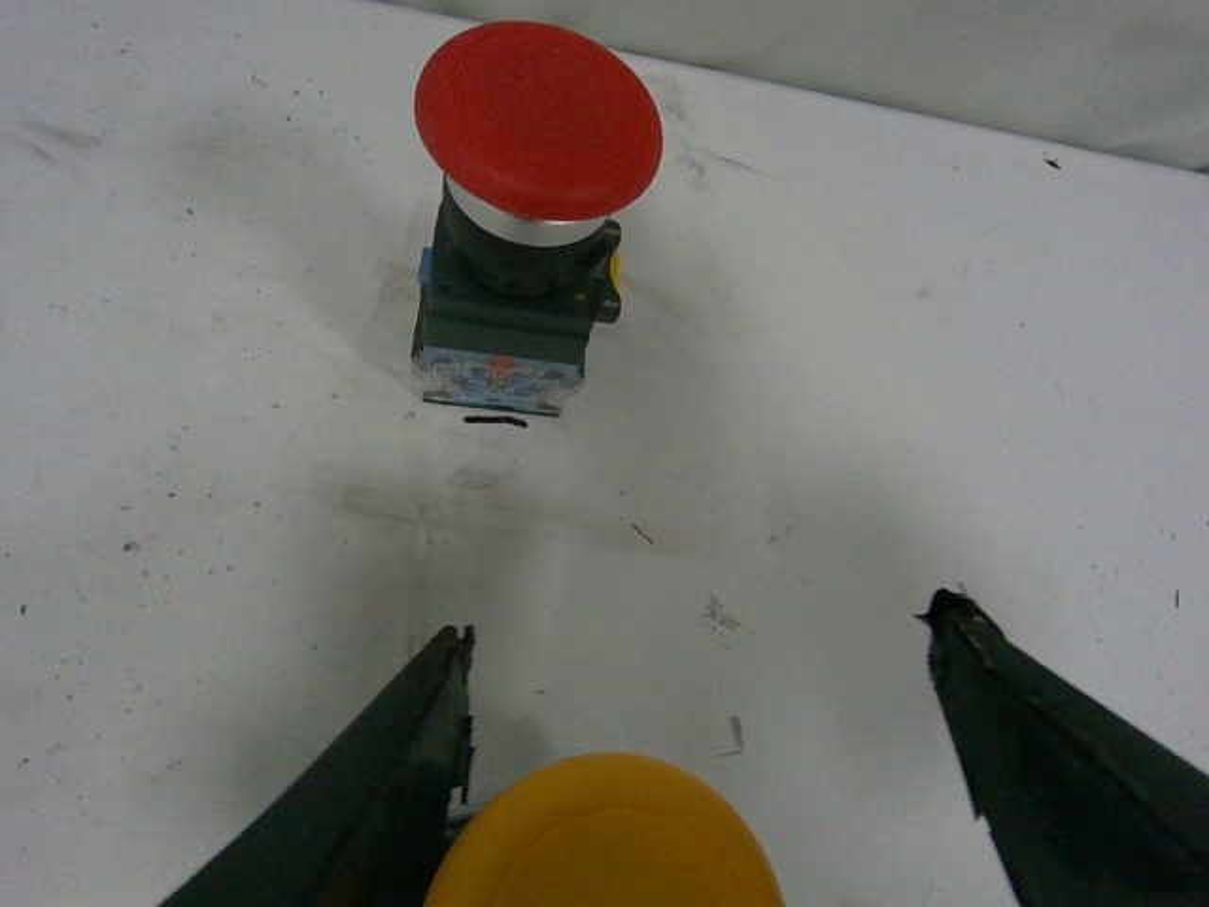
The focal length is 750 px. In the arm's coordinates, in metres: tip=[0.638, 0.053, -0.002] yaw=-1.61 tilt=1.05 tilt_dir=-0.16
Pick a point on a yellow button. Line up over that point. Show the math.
Yellow button: pixel (605, 832)
Going straight down, the gripper lands at: (577, 713)
Gap right in the image ≈ -0.011 m, ignoring height (the point only appears right of the landing spot because of the viewpoint)
Gap up in the image ≈ -0.025 m
Image right, in the arm's axes = (cos(yaw), sin(yaw)) = (cos(-1.61), sin(-1.61)) = (-0.039, -0.999)
Image up, in the arm's axes = (-sin(yaw), cos(yaw)) = (0.999, -0.039)
Move = gap right × image right + gap up × image up = -0.011 × (-0.039, -0.999) + (-0.025) × (0.999, -0.039) = (-0.025, 0.012) m
Target = tip + move = (0.638, 0.053) + (-0.025, 0.012) = (0.613, 0.065) m
Length of the move = √((-0.025)² + 0.012²) = 0.028 m
Lined up before moving (within 0.02 m)? 0.028 ≥ 0.02, so no
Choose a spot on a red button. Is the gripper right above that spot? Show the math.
Red button: pixel (537, 119)
Going straight down, the gripper lands at: (577, 713)
Gap right in the image ≈ -0.024 m
Gap up in the image ≈ 0.071 m
Image right, in the arm's axes = (cos(yaw), sin(yaw)) = (cos(-1.61), sin(-1.61)) = (-0.039, -0.999)
Image up, in the arm's axes = (-sin(yaw), cos(yaw)) = (0.999, -0.039)
Move = gap right × image right + gap up × image up = -0.024 × (-0.039, -0.999) + 0.071 × (0.999, -0.039) = (0.072, 0.021) m
Target = tip + move = (0.638, 0.053) + (0.072, 0.021) = (0.710, 0.074) m
Length of the move = √(0.072² + 0.021²) = 0.075 m
Lined up (within 0.02 m)? 0.075 ≥ 0.02, so no
